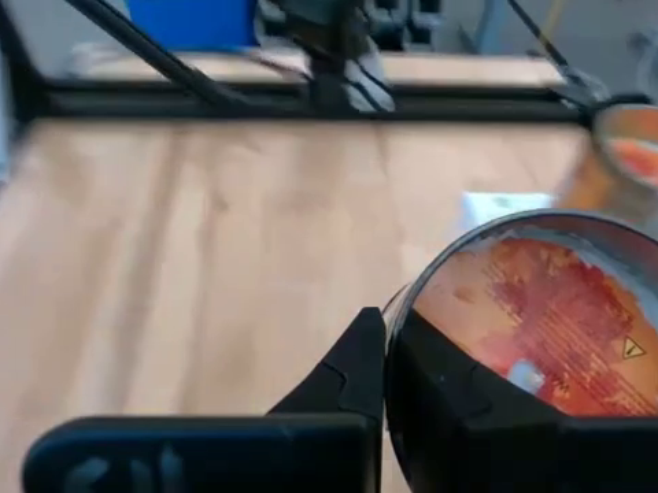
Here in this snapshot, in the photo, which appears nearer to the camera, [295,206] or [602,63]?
[295,206]

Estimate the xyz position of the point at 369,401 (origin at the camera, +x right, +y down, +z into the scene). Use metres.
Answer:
(0.006, 0.022, 0.062)

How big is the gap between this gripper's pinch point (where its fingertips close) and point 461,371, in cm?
3.9

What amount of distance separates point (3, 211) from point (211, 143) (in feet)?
0.753

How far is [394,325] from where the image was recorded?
93mm

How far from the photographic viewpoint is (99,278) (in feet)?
1.349

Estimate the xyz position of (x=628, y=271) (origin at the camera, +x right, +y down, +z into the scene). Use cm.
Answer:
(8.3, 0.7, 12.0)

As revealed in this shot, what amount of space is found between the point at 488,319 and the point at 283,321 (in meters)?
0.290

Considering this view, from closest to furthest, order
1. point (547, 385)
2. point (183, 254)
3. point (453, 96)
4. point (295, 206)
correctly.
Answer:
point (547, 385) < point (183, 254) < point (295, 206) < point (453, 96)

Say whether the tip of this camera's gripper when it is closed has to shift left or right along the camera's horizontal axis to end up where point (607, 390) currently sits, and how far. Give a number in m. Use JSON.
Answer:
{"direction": "right", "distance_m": 0.062}

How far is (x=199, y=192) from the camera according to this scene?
1.615ft

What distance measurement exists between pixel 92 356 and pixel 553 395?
355 millimetres

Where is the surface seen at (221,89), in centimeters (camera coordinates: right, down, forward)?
(-13.5, -19.8, 56.3)

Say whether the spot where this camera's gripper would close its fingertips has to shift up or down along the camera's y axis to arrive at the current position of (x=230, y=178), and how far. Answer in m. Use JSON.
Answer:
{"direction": "up", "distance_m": 0.096}

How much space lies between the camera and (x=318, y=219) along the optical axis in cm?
47.4

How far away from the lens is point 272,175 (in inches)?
20.31

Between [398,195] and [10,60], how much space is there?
0.463 meters

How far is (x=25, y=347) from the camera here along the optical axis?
363mm

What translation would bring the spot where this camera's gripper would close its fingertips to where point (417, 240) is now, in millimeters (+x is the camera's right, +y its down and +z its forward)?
(80, -26, 354)

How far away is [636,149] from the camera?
22.8 centimetres

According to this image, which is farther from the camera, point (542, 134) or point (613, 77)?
point (613, 77)

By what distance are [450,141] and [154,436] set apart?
0.593 m

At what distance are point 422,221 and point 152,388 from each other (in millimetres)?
307

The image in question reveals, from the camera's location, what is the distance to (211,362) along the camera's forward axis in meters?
0.364

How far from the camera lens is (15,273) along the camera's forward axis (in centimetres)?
40.9

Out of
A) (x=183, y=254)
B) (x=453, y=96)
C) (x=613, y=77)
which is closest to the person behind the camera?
(x=183, y=254)

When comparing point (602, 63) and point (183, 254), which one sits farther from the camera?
point (602, 63)
